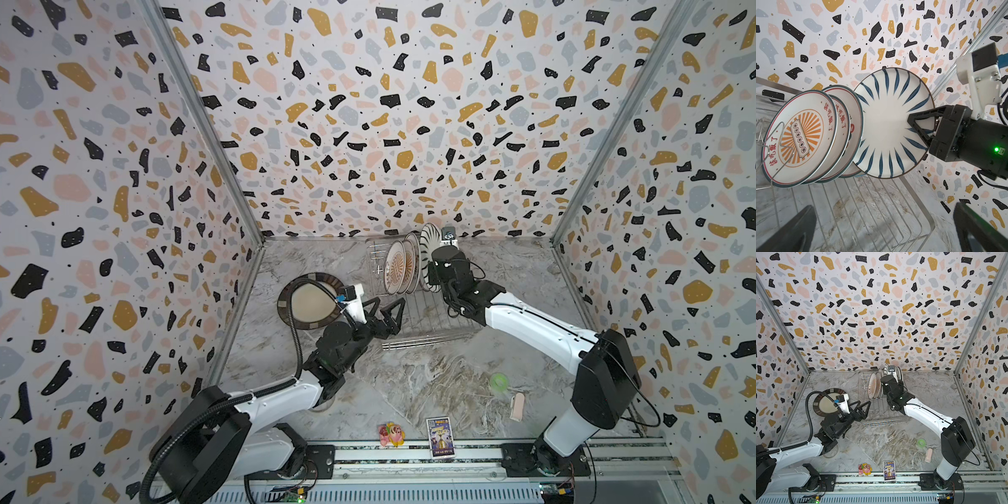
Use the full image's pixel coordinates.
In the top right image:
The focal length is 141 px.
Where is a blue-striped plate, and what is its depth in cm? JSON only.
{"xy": [888, 98], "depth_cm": 28.9}
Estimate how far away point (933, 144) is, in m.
0.186
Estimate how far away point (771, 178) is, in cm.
24.9
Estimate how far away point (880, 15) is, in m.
0.457
